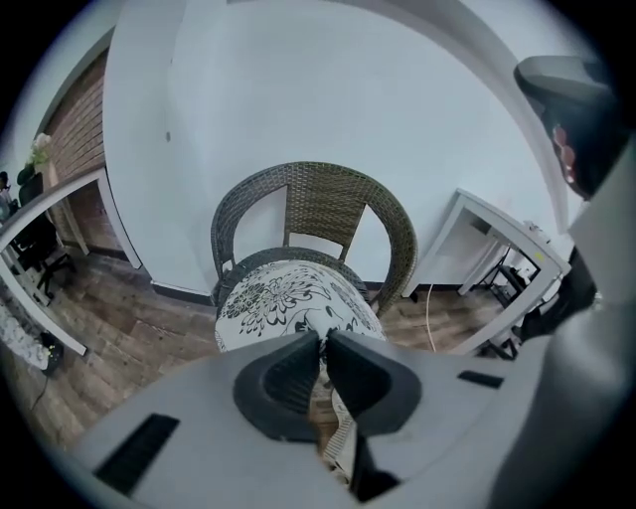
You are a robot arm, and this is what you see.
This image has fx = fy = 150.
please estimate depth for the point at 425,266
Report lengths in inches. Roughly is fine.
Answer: 32 inches
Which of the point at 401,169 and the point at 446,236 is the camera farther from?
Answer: the point at 446,236
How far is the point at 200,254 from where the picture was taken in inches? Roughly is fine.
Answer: 20 inches
